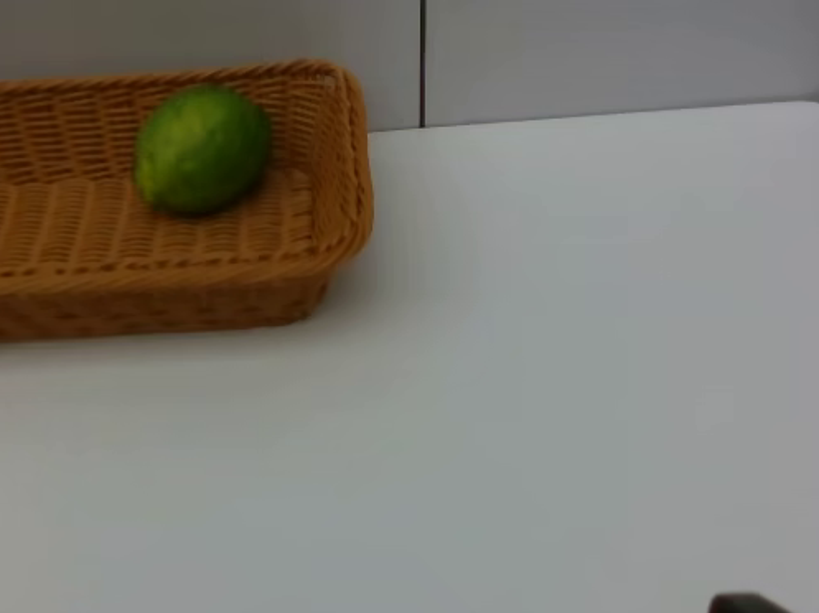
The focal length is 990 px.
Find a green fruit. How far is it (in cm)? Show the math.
Location: (203, 147)
Opposite edges: (137, 149), (269, 149)
Apparent span = 269 − 137 = 132 px
True span ≈ 7.8 cm
Distance from the camera = focal length × true span ÷ apparent span = 990 × 7.8 ÷ 132 = 58.5 cm
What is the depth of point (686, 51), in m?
0.646
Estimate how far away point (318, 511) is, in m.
0.457
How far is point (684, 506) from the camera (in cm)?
44.2
